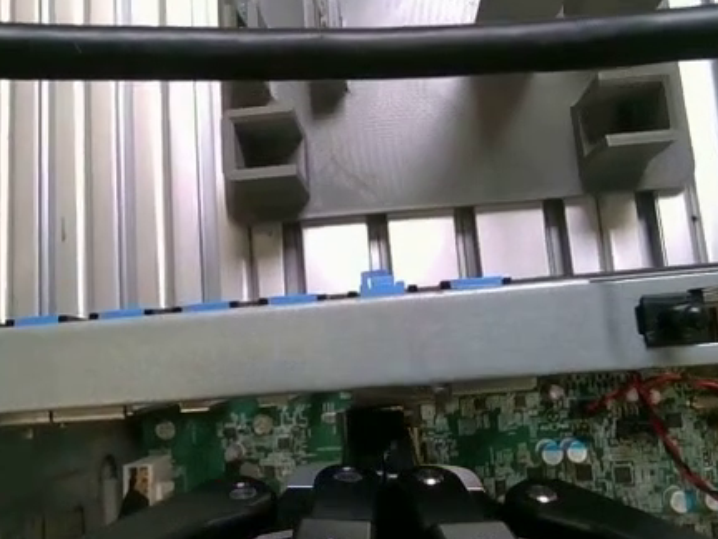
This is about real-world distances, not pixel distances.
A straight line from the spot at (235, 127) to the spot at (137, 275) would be 9.0 centimeters long.
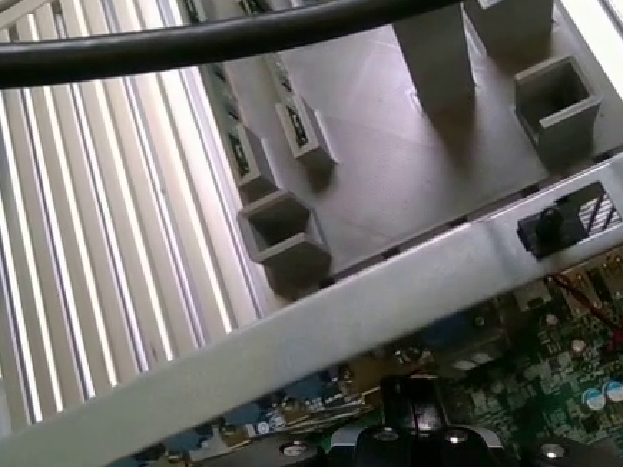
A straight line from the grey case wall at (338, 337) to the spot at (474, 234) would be 3.7 centimeters long.
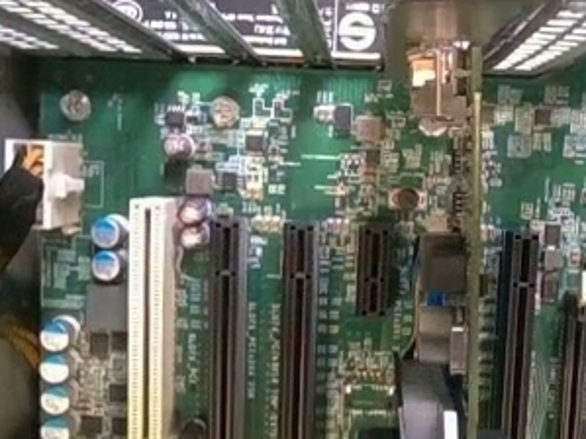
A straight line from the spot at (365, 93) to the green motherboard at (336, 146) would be 1.7 centimeters long.
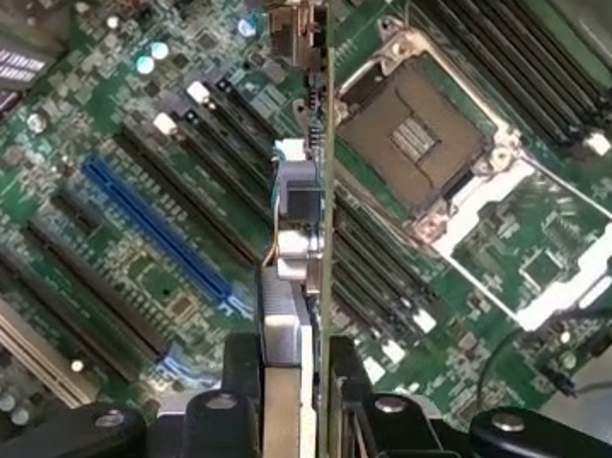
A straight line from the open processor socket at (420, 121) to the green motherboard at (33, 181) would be 18.6 centimeters long.
